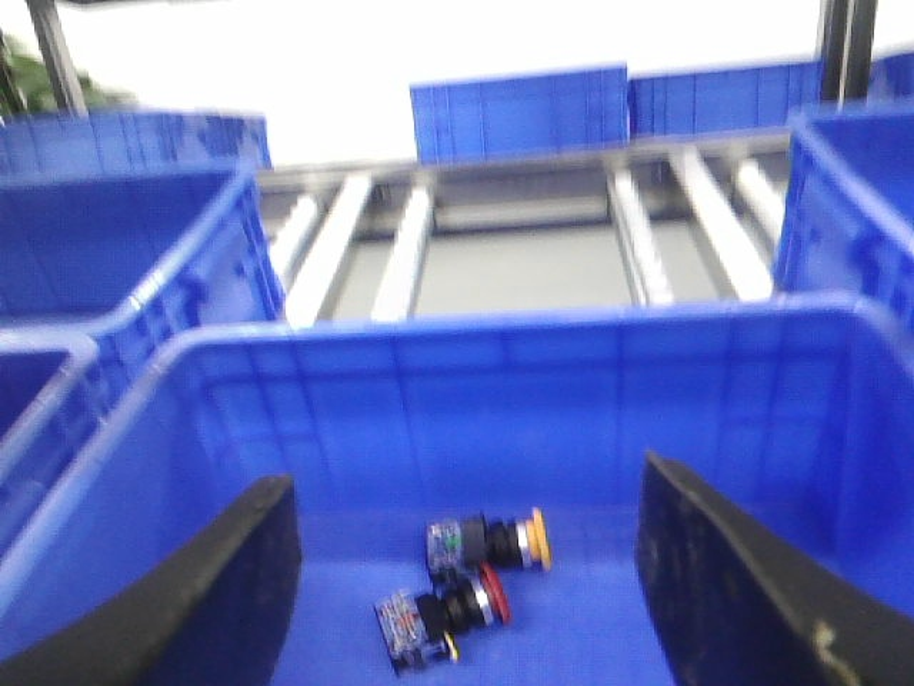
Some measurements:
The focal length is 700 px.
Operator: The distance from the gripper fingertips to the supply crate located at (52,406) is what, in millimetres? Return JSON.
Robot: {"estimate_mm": 372}
